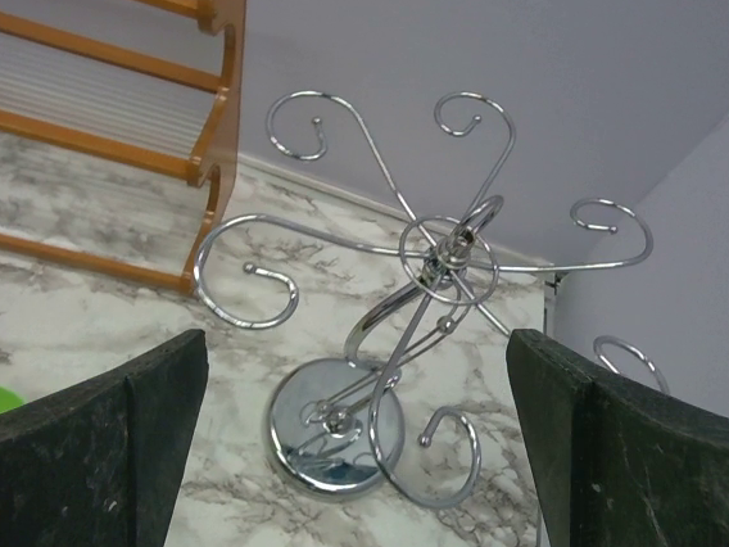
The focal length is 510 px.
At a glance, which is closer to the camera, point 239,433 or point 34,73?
point 239,433

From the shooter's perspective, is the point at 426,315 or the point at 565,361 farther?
the point at 426,315

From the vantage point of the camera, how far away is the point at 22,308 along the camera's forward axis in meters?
0.52

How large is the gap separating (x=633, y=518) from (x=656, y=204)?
607mm

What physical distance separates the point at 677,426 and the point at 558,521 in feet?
0.16

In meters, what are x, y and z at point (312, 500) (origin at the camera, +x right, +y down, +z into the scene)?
(-0.050, 0.218, 0.485)

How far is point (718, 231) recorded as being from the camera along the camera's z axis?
0.48m

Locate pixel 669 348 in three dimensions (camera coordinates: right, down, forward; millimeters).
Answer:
(308, 76, 495)

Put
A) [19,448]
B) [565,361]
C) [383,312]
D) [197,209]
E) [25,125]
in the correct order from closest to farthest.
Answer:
1. [19,448]
2. [565,361]
3. [383,312]
4. [25,125]
5. [197,209]

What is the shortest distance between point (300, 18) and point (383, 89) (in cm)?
11.6

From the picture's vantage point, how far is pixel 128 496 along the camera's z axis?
0.335 ft

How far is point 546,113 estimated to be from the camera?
56.0 centimetres

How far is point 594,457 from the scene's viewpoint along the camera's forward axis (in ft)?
0.30

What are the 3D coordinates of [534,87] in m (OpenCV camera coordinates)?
(0.185, -0.201, 0.541)

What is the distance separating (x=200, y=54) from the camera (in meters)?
0.56

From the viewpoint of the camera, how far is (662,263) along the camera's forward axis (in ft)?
1.79

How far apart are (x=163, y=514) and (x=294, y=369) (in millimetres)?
426

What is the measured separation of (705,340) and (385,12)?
0.45m

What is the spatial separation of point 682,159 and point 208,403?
585 millimetres

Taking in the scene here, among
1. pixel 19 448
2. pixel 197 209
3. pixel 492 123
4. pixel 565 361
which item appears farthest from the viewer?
pixel 197 209

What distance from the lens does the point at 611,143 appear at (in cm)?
56.9

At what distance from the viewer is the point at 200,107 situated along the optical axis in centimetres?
62.6
